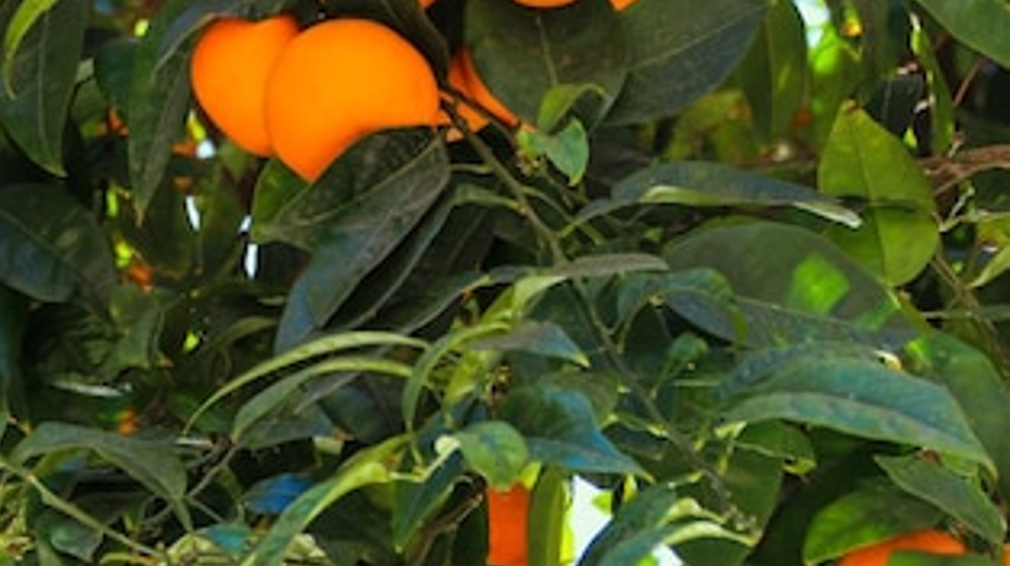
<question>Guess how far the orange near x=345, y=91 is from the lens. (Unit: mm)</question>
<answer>about 1729mm</answer>
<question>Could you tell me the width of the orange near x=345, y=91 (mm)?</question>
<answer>about 69mm</answer>
